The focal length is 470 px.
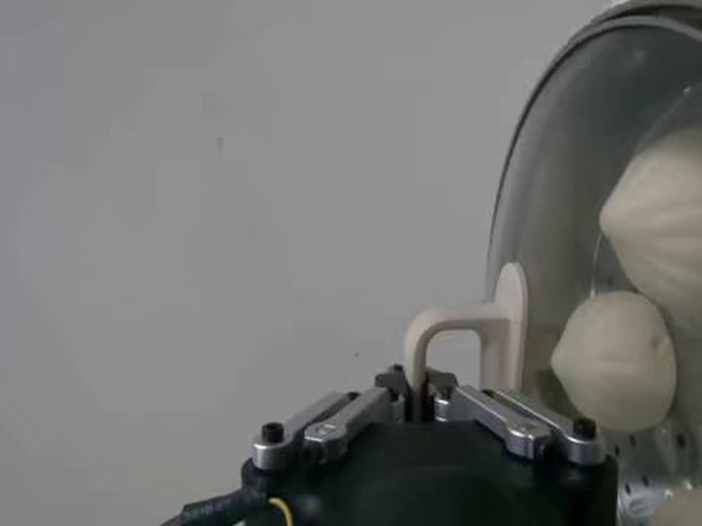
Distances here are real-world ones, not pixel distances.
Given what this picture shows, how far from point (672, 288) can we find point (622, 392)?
72 mm

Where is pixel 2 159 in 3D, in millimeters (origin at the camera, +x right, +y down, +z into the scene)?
(-362, -108, 516)

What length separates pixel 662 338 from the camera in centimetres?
22.8

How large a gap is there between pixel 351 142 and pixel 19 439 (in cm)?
49.2

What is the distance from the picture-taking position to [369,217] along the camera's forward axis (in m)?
0.494

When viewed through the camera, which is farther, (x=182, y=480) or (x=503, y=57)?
(x=182, y=480)

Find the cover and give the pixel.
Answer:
(578,172)

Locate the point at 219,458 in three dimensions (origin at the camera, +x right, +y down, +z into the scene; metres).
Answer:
(-0.146, 0.218, 0.533)

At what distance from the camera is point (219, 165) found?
0.499 m

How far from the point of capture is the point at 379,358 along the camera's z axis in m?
0.511

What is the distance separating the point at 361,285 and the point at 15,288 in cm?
37.2

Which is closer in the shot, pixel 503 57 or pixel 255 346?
pixel 503 57

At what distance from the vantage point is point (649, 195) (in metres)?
0.183

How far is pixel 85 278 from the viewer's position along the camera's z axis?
1.717ft

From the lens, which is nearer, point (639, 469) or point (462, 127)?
point (639, 469)

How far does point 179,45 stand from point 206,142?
0.321 feet

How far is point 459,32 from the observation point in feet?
1.519

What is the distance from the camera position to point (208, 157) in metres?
0.499
